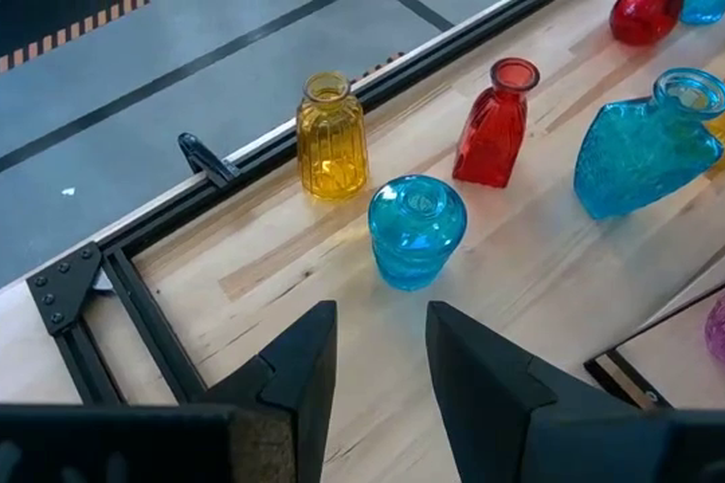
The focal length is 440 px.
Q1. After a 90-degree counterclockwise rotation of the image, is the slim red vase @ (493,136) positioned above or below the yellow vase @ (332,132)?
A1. Above

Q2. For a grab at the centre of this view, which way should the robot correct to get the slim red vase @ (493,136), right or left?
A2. Right

